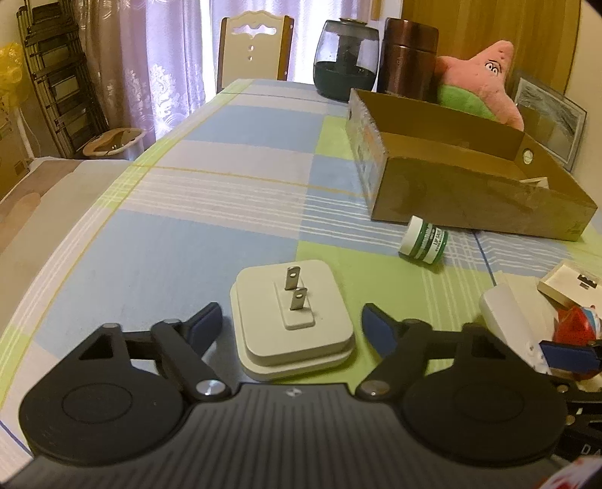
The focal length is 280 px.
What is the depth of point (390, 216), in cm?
23.3
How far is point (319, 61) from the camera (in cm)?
45.4
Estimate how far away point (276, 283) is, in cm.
15.0
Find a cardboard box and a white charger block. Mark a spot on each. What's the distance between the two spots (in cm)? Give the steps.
Cardboard box: pixel (448, 167), depth ~ 19.3 cm
White charger block: pixel (281, 342), depth ~ 12.8 cm
Offset across the image ~ 16.6 cm
Depth offset = 19.3 - 12.8 = 6.5 cm
Straight-line distance = sqrt(offset across the image**2 + depth offset**2) = sqrt(16.6**2 + 6.5**2) = 17.8 cm
